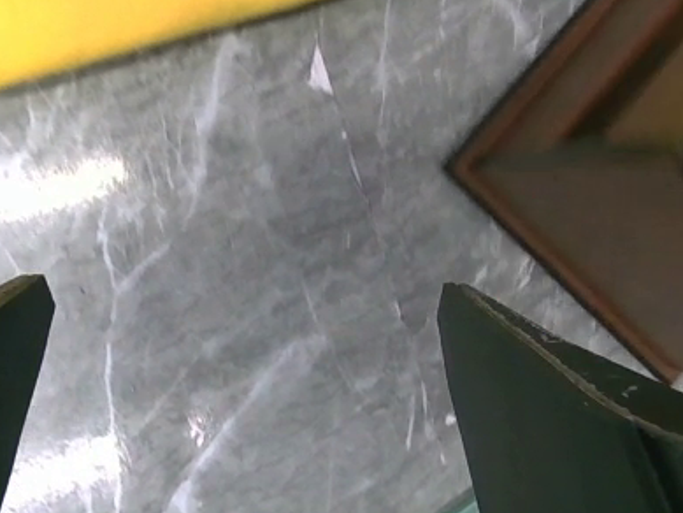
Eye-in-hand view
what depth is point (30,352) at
~135 mm
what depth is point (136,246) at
~275 mm
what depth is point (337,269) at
~297 mm
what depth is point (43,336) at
~143 mm
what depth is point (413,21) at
~295 mm
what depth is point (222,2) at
~250 mm
